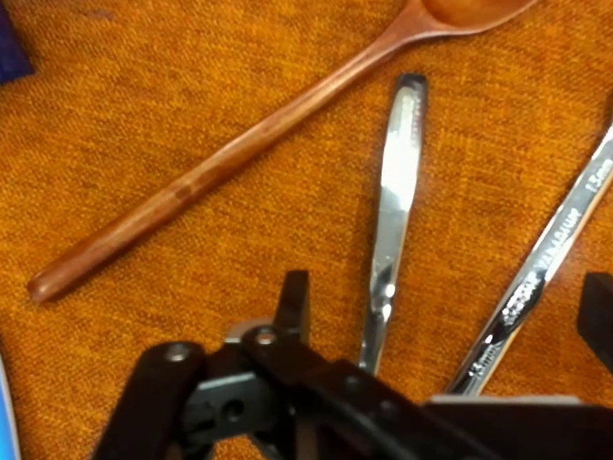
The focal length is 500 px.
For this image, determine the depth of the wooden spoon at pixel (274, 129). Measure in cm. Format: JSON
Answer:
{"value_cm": 17.6}
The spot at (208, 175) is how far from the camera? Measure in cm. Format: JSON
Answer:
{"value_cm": 17.9}
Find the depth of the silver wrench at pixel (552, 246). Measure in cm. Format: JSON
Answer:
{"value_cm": 16.8}
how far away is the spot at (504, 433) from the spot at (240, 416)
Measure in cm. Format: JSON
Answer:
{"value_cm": 6.0}
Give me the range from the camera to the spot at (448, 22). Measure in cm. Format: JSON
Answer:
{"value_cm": 17.5}
